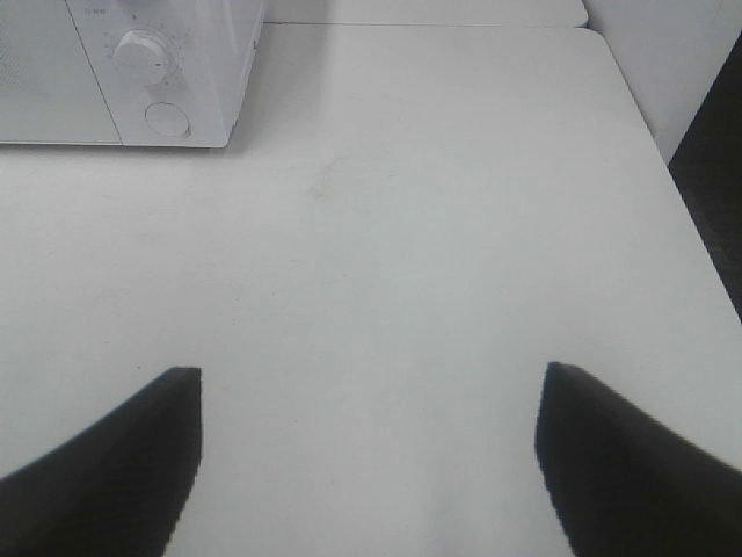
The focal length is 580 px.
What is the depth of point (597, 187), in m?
0.511
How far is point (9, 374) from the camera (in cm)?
38.9
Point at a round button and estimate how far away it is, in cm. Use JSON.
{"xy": [166, 118], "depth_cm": 48.9}
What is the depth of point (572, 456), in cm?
10.5
